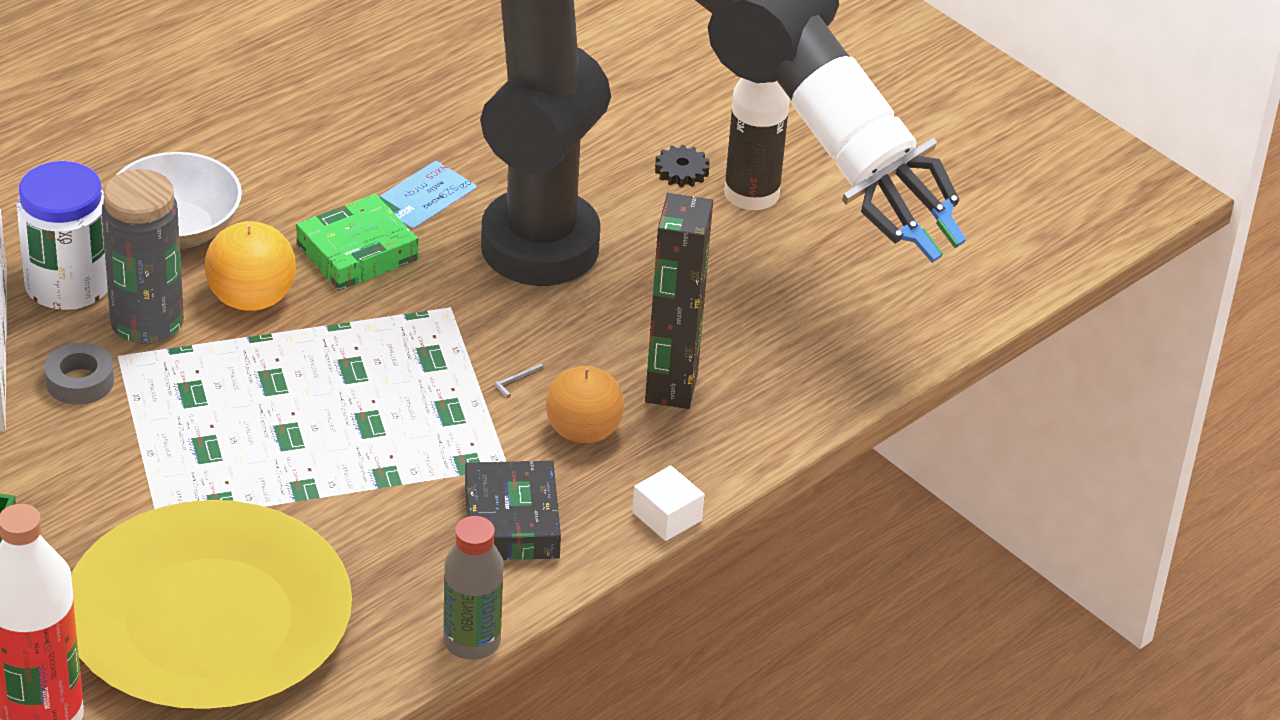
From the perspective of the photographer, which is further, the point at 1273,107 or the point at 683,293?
the point at 1273,107

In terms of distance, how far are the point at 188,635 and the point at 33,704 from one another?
161mm

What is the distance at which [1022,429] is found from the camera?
11.257ft

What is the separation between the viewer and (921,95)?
10.272ft

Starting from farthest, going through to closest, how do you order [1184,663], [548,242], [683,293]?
[1184,663], [548,242], [683,293]

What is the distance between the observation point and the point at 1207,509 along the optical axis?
11.837ft

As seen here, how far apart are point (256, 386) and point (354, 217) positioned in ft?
0.706

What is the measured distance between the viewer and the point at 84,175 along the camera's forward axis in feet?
9.155

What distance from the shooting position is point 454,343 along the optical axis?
282.7cm

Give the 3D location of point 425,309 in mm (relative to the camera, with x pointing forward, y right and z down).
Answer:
(2859, -191, -45)

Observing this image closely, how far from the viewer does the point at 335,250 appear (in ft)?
9.422

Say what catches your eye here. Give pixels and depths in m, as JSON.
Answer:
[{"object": "box", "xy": [357, 242], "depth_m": 2.882}]

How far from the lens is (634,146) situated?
9.999 ft

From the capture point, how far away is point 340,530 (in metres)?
2.650

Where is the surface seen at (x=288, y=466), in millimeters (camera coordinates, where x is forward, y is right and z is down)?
(2702, -295, 90)

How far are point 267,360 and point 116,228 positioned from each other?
182mm

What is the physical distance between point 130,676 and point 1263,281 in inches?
72.94

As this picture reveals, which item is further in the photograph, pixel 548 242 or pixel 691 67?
pixel 691 67
